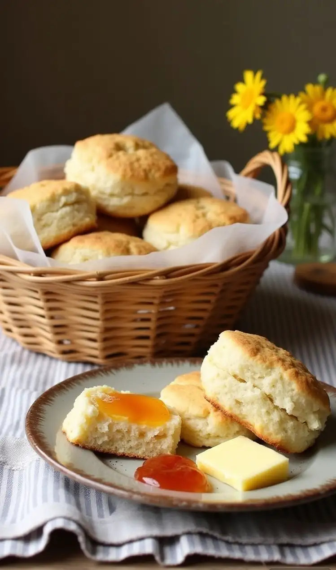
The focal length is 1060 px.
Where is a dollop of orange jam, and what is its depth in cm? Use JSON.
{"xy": [173, 474], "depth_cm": 50.1}
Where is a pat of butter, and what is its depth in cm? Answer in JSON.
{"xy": [244, 464], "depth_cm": 50.6}
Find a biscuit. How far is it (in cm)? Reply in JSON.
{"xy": [264, 390], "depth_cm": 52.8}
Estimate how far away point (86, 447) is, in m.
0.53
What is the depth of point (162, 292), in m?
0.63
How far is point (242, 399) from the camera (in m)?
0.53
